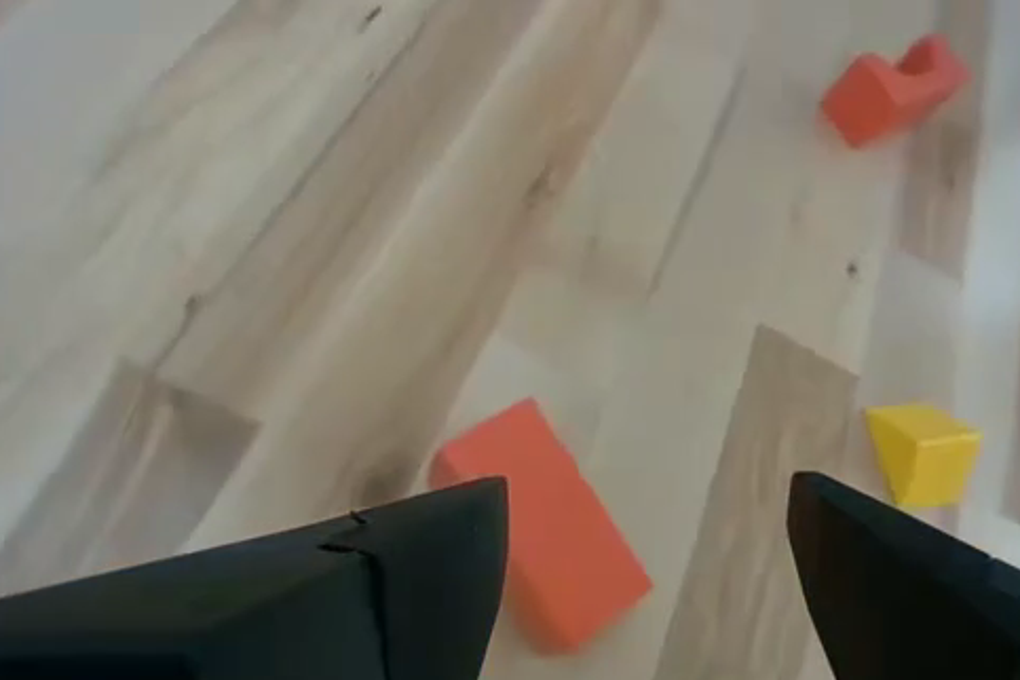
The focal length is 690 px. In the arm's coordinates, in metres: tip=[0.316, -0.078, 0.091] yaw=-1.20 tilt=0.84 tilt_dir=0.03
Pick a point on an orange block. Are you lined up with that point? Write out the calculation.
Orange block: pixel (575, 571)
Spot straight below the gripper: (531, 572)
Offset right in the picture: about 0.011 m
Offset up in the picture: about 0.001 m
Picture right, in the arm's axes = (cos(yaw), sin(yaw)) = (cos(-1.20), sin(-1.20)) = (0.362, -0.932)
Picture up, in the arm's axes = (-sin(yaw), cos(yaw)) = (0.932, 0.362)
Move = offset right * picture right + offset up * picture up = 0.011 * (0.362, -0.932) + 0.001 * (0.932, 0.362) = (0.005, -0.010) m
Goal = tip + move = (0.316, -0.078) + (0.005, -0.010) = (0.321, -0.088) m
Length of the move = sqrt(0.005^2 + (-0.010)^2) = 0.011 m
Lined up (within 0.02 m)? 0.011 < 0.02, so yes
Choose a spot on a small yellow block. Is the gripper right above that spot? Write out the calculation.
Small yellow block: pixel (928, 444)
Spot straight below the gripper: (531, 572)
Offset right in the picture: about 0.149 m
Offset up in the picture: about 0.055 m
Picture right, in the arm's axes = (cos(yaw), sin(yaw)) = (cos(-1.20), sin(-1.20)) = (0.362, -0.932)
Picture up, in the arm's axes = (-sin(yaw), cos(yaw)) = (0.932, 0.362)
Move = offset right * picture right + offset up * picture up = 0.149 * (0.362, -0.932) + 0.055 * (0.932, 0.362) = (0.105, -0.119) m
Goal = tip + move = (0.316, -0.078) + (0.105, -0.119) = (0.421, -0.197) m
Length of the move = sqrt(0.105^2 + (-0.119)^2) = 0.159 m
Lined up (within 0.02 m)? 0.159 >= 0.02, so no
